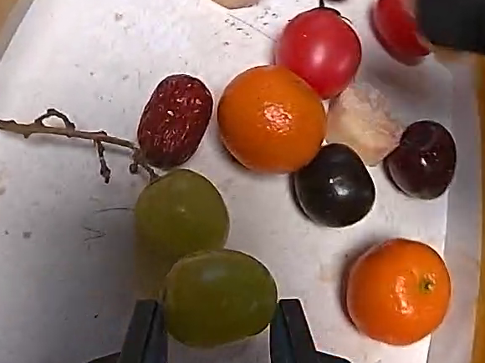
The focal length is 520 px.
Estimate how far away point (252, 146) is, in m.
0.153
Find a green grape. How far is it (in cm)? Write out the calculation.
Location: (221, 296)
Edge pixels: (163, 304), (276, 290)
Apparent size = √((276 - 163)² + (304 - 290)²) = 114 px
Real size ≈ 2.6 cm
Depth = focal length · real size / apparent size = 520 · 2.6 / 114 = 11.9 cm
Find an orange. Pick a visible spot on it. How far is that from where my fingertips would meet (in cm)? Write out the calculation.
Where the fingertips would meet: pixel (214, 316), depth ≈ 13.1 cm
Orange: pixel (272, 119), depth ≈ 15.0 cm
Ahead = object depth - fingertip depth = 15.0 - 13.1 = 1.9 cm
Right of the fingertips ≈ 1.7 cm
Down from the fingertips ≈ -5.3 cm
Straight-line distance = √(ahead² + right² + down²) = √(1.9² + 1.7² + (-5.3)²) = 5.9 cm
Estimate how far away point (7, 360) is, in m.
0.132
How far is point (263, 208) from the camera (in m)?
0.172
